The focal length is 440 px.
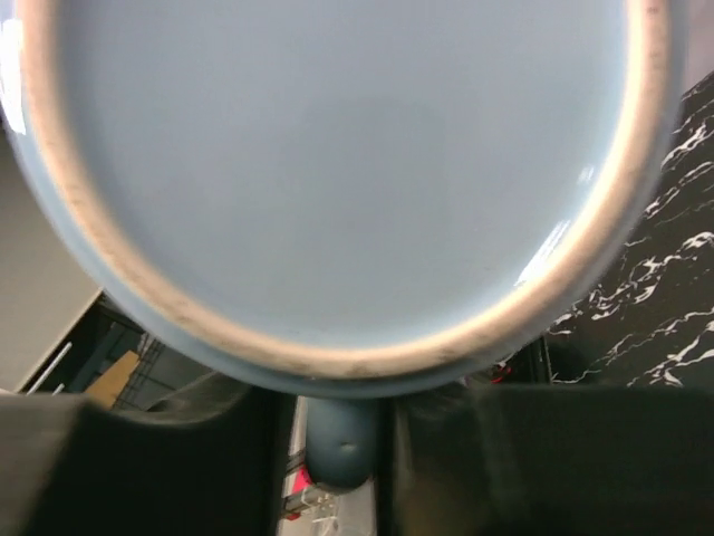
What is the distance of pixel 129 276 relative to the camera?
0.073m

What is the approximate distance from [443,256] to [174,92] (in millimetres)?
55

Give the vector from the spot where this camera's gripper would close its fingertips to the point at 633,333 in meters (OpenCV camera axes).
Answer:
(0.306, 0.049, 0.321)

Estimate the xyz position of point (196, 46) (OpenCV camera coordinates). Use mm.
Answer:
(-28, -39, 76)

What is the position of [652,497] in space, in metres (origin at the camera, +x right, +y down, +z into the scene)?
(0.019, 0.015, 0.028)

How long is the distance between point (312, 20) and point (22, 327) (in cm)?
319.7

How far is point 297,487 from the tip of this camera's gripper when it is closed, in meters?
0.976

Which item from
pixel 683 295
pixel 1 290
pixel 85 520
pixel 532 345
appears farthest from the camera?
pixel 1 290

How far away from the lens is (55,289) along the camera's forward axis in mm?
2693

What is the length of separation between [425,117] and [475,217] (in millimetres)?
18

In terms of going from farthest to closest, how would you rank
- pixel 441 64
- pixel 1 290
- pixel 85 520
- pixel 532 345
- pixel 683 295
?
pixel 1 290 → pixel 532 345 → pixel 683 295 → pixel 441 64 → pixel 85 520

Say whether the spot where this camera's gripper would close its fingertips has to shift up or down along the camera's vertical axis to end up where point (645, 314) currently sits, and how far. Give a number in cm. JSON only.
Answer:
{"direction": "down", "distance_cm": 2.9}

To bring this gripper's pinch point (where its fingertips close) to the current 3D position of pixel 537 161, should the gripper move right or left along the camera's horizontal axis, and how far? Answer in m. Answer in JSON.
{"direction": "right", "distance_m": 0.038}

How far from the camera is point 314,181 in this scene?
0.249 feet

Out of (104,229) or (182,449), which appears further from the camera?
(104,229)

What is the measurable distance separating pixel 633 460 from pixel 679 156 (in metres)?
0.656

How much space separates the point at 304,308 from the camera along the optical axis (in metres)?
0.073

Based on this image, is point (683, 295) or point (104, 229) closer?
point (104, 229)

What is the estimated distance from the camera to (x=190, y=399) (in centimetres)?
7.6

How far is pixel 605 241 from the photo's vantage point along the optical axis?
0.236ft

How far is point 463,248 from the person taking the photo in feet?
0.243

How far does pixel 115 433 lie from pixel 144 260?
0.147 feet

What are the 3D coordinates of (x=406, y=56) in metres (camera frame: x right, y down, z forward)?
(0.008, -0.035, 0.072)

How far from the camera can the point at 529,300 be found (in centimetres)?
7.2

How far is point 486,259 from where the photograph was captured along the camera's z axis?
0.244 ft
